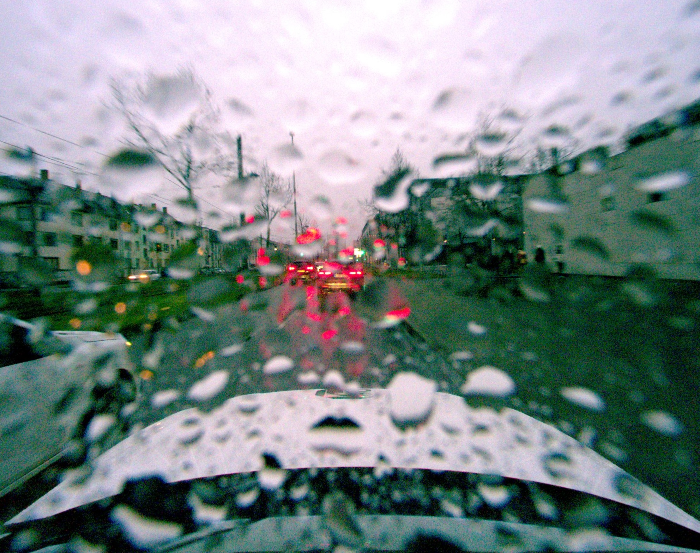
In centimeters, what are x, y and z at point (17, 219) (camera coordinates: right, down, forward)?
(-4108, -696, 4043)

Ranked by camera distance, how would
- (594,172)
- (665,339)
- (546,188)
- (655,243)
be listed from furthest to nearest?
(546,188) > (594,172) > (655,243) > (665,339)

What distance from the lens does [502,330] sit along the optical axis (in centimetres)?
673

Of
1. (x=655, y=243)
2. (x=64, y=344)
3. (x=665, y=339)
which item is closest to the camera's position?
(x=64, y=344)

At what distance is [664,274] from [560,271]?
4.71m

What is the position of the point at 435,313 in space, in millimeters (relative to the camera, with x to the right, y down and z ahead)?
(2239, 938, 9221)

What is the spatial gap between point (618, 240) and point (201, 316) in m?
17.7

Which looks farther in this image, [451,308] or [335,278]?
[335,278]

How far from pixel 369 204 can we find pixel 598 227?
18.0 metres

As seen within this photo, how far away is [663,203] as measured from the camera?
1355cm

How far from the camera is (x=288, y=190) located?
25436 millimetres

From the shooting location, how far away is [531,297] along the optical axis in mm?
11026

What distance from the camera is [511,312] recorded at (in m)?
8.69

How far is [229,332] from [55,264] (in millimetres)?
50934

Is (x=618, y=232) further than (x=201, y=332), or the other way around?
(x=618, y=232)

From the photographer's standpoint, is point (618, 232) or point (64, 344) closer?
point (64, 344)

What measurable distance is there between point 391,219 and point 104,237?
46.2 m

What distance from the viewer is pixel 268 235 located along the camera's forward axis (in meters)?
26.1

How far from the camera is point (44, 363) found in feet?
7.31

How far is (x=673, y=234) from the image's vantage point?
13.2m

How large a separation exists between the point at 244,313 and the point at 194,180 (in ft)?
21.9

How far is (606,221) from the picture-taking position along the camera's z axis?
54.1ft

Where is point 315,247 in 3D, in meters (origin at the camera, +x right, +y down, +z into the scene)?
(-1.33, -1.08, 12.64)
